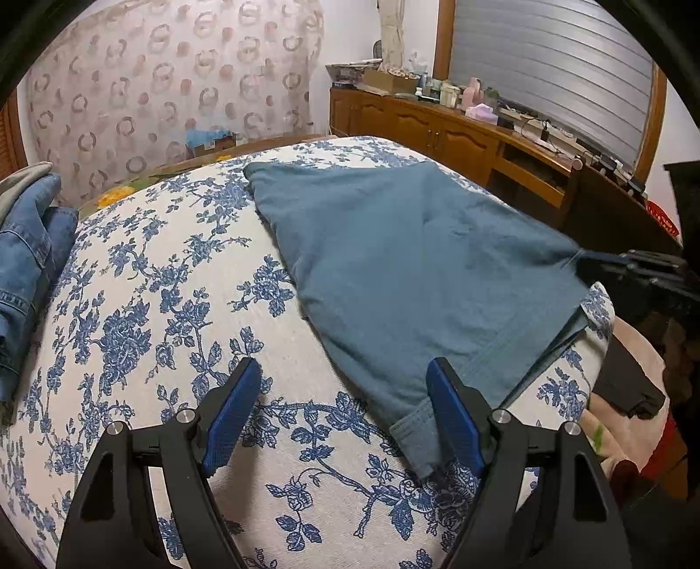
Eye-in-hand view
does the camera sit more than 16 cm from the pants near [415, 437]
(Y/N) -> N
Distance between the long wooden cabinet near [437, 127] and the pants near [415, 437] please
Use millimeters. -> 1576 mm
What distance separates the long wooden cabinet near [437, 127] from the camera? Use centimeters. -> 123.0 cm
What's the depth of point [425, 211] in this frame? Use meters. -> 0.233 m
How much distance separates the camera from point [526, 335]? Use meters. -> 0.144 m
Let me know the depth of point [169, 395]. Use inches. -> 4.7 in
